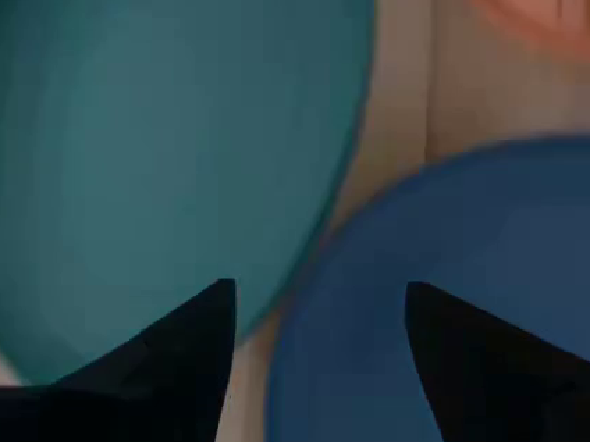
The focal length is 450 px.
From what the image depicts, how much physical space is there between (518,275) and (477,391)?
0.148 metres

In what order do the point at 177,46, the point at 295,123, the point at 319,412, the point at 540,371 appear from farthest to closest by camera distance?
the point at 319,412
the point at 177,46
the point at 295,123
the point at 540,371

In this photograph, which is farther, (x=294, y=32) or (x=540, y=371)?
(x=294, y=32)

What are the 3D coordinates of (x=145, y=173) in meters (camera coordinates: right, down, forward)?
(-0.066, -0.021, 0.196)

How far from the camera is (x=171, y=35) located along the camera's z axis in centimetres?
19.3

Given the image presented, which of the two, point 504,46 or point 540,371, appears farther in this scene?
point 504,46

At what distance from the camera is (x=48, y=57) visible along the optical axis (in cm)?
21.6

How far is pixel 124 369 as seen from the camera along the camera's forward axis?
6.3 centimetres

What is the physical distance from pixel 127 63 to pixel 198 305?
154 millimetres

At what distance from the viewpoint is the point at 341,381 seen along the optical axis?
0.218 metres

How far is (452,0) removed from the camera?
24.9 cm

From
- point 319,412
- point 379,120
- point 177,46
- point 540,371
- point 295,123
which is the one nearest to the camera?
point 540,371

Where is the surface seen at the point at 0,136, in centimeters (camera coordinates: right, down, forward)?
(-14.6, -4.2, 21.9)

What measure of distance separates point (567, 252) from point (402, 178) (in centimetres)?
8.3

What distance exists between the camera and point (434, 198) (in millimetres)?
220

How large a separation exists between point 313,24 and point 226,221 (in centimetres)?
8.2

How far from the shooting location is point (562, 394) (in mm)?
58

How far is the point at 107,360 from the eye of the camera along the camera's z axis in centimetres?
6.5

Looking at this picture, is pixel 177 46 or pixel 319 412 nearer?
pixel 177 46

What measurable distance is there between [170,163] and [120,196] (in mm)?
30

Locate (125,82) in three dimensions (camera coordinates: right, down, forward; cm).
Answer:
(-7.7, -6.3, 20.3)

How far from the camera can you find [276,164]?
17.3cm
